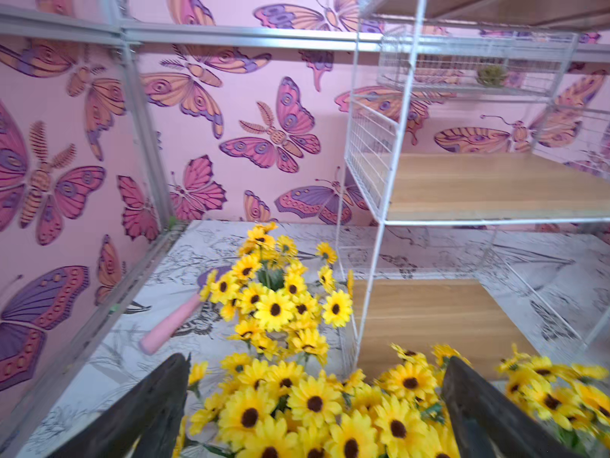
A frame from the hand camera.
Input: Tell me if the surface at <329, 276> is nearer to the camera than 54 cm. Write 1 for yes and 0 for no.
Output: 1
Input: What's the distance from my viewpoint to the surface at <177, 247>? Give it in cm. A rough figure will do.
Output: 61 cm
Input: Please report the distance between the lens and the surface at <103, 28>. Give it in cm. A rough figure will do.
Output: 47 cm
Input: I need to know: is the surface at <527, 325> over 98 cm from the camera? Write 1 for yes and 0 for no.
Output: 0
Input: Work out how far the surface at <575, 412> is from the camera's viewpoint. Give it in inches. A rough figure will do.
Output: 7 in
